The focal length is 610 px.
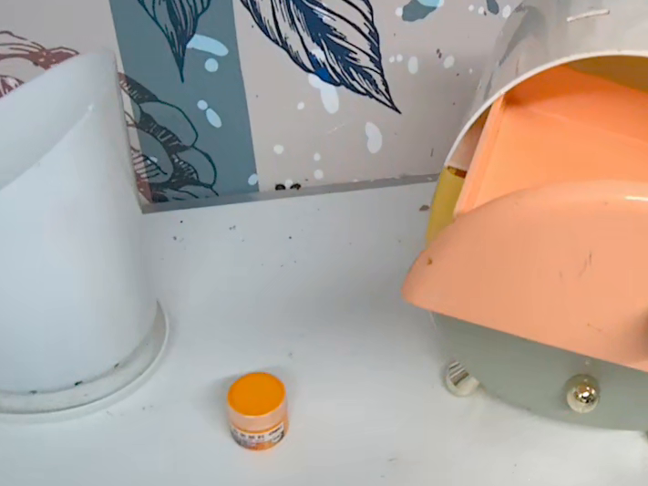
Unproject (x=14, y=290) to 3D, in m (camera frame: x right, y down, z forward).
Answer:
(-0.138, 0.025, 0.356)

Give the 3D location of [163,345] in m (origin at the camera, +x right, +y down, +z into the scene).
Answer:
(-0.097, 0.066, 0.455)

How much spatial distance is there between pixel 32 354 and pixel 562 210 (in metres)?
0.30

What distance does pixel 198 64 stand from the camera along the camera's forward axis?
1.907 ft

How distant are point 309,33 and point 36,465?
0.37m

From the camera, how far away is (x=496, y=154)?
1.046 feet

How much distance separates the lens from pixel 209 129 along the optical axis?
0.61 metres

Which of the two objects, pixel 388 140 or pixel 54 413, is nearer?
pixel 54 413

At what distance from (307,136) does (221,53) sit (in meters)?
0.10

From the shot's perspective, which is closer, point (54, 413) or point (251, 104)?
point (54, 413)

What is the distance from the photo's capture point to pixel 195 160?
24.24 inches

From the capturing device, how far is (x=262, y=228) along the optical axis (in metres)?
0.56

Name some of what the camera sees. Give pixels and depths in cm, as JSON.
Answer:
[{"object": "white cup", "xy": [25, 255], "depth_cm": 34.6}, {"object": "grey-green drawer", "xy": [518, 387], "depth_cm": 38.7}]

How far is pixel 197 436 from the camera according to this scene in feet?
1.35

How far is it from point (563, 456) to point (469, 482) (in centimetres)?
7.1

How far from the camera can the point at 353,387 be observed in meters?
0.44

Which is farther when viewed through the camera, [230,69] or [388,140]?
[388,140]

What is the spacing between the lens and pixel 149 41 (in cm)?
56.5
